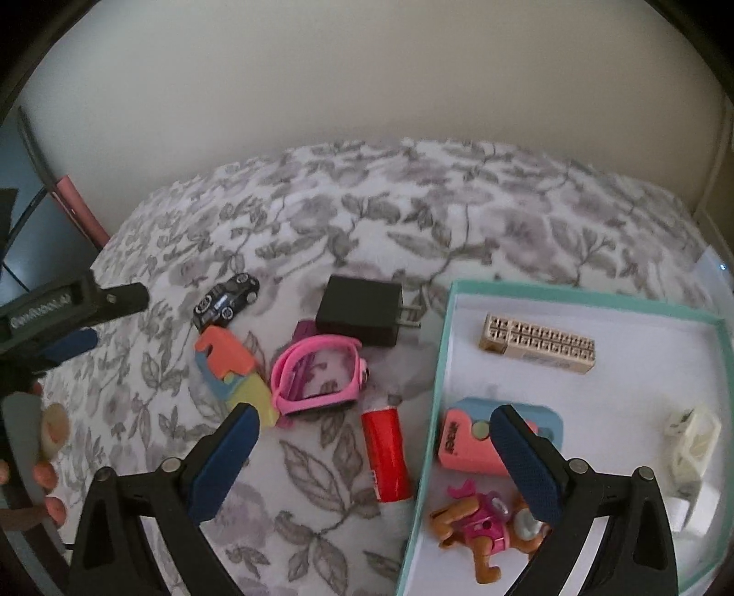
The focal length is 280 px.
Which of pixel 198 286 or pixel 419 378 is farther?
pixel 198 286

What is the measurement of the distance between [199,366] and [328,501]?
0.145 m

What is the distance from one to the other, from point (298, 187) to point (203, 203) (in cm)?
20.7

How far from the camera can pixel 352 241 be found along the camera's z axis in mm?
250

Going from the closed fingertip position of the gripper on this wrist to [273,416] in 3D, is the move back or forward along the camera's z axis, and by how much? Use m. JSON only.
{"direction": "forward", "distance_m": 0.033}

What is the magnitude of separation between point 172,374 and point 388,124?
0.450m

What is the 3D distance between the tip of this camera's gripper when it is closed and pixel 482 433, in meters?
0.060

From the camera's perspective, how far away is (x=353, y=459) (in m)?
0.159

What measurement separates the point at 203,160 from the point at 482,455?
73.9cm

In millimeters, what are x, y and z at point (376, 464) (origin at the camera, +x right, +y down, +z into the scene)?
(3, 73, 135)

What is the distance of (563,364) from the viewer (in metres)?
0.150

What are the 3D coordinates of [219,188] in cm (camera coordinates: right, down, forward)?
(-27.3, -24.2, 41.1)

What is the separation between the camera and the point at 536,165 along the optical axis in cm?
27.5

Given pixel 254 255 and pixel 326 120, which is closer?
pixel 254 255

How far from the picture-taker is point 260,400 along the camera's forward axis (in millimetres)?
169

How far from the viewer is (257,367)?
19.5cm

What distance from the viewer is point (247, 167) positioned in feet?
1.410

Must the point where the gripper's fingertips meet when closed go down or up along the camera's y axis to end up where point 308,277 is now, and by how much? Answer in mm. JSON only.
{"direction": "up", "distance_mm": 77}

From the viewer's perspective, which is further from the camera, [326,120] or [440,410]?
[326,120]

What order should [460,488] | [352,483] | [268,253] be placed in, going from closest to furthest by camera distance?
[460,488] < [352,483] < [268,253]

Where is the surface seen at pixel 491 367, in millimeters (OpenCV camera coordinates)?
(76, 28, 167)

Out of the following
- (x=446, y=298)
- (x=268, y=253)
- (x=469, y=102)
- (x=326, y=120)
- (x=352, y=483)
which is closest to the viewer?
(x=352, y=483)

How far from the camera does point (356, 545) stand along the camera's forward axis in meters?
0.129

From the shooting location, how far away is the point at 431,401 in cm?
16.8

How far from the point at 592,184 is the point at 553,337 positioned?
26.7cm

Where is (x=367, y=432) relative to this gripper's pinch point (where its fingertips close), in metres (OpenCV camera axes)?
(-0.003, 0.022, 0.015)

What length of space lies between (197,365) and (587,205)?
0.421 m
